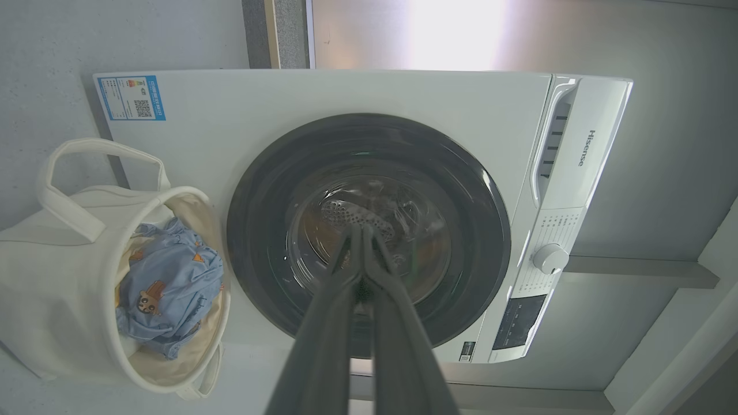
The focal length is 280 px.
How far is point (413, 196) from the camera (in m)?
0.466
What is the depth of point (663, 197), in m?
1.152
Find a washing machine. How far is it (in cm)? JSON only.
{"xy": [454, 157], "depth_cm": 38.1}
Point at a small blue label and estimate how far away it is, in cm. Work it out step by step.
Location: (131, 95)
Edges: (130, 76), (132, 120)
Apparent size = √((132 − 130)² + (120 − 76)²) = 44 px
Actual size ≈ 6.3 cm
Depth = focal length × actual size ÷ apparent size = 280 × 6.3 ÷ 44 = 40.1 cm
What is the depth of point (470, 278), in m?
0.470
